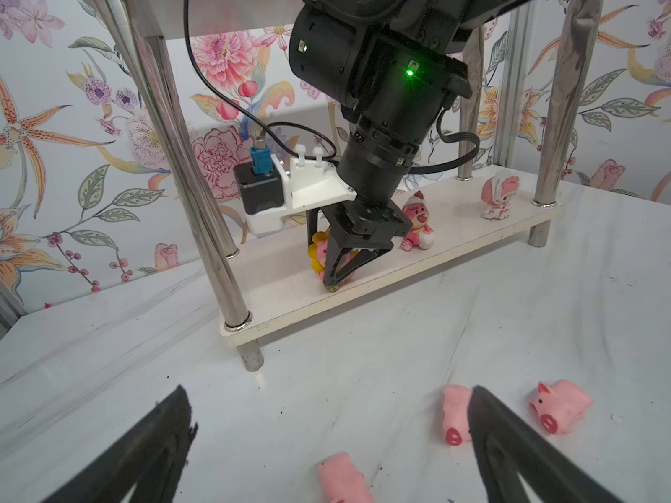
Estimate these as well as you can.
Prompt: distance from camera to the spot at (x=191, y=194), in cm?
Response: That's 22.6 cm.

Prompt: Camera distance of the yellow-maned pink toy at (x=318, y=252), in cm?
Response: 31.4 cm from the camera.

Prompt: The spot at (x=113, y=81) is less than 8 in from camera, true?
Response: No.

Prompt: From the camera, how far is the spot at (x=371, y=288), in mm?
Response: Roughly 338 mm from the viewpoint.

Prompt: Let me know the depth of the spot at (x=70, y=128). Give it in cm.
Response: About 46.5 cm from the camera.

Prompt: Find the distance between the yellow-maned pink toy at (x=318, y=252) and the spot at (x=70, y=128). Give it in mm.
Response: Approximately 497 mm.

